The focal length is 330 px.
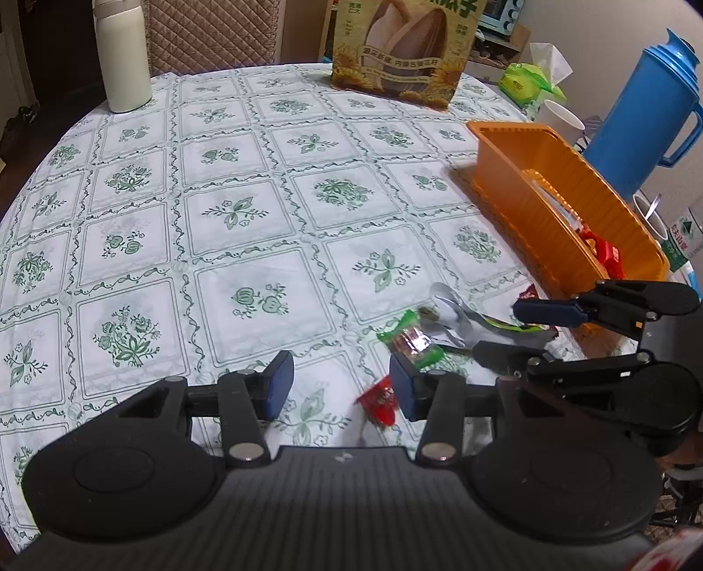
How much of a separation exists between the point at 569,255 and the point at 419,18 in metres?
0.340

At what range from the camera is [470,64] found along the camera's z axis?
1.004 metres

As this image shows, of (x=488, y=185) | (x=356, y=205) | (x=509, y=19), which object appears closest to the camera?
(x=356, y=205)

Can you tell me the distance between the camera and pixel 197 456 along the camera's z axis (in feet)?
0.181

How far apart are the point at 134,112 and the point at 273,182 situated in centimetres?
25.4

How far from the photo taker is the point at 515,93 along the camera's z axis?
0.571 metres

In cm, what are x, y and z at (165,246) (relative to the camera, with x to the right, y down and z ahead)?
(-14.0, -2.5, 23.1)

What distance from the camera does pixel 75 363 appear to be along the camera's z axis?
16.6 centimetres

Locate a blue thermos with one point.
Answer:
(646, 101)

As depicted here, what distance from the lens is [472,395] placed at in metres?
0.090

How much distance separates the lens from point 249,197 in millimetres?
272

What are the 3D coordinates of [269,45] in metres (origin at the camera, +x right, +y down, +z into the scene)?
(-0.238, -0.753, 0.850)

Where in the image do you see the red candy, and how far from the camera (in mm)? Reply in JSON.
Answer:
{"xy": [380, 399], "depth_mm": 187}

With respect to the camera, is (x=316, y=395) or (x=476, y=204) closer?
(x=316, y=395)

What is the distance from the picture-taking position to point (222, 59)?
2.715 ft

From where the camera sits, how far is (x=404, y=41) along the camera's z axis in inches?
13.71

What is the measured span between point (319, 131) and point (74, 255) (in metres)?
0.286

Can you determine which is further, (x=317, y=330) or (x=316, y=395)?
(x=317, y=330)

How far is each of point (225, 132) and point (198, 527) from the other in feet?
1.198
